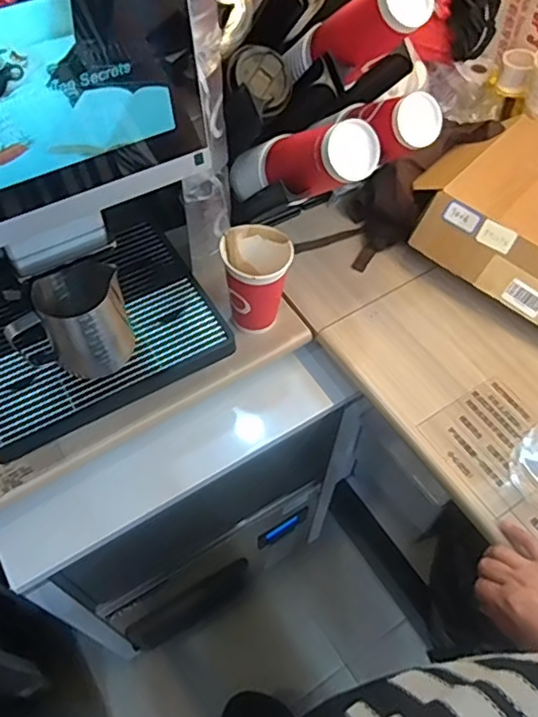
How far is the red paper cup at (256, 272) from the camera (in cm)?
75.7
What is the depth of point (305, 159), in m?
0.70
